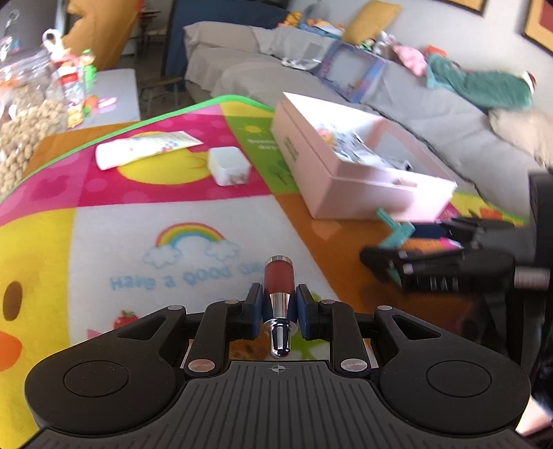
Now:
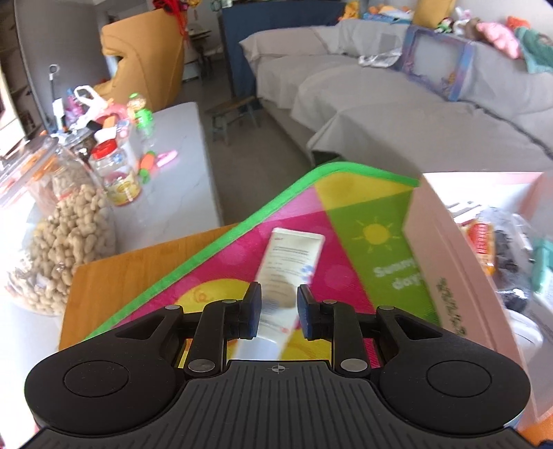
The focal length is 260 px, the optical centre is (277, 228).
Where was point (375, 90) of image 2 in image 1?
[287, 83]
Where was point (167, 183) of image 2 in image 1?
[105, 119]
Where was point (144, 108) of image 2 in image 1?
[91, 64]
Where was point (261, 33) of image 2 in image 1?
[206, 23]
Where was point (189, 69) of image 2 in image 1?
[129, 45]
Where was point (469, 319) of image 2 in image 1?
[300, 145]
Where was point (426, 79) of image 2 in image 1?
[336, 84]
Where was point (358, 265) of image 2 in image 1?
[239, 137]
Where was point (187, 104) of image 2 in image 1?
[126, 69]
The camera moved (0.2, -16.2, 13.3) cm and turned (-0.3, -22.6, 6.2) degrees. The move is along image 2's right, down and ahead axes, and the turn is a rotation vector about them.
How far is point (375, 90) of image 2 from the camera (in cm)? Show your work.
Match in image 1: (287, 83)
Lens distortion: too large to triangulate
Estimated depth ~ 80.9 cm
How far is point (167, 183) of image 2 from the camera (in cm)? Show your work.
Match in image 1: (105, 119)
Lens distortion: too large to triangulate
Estimated depth ~ 57.1 cm
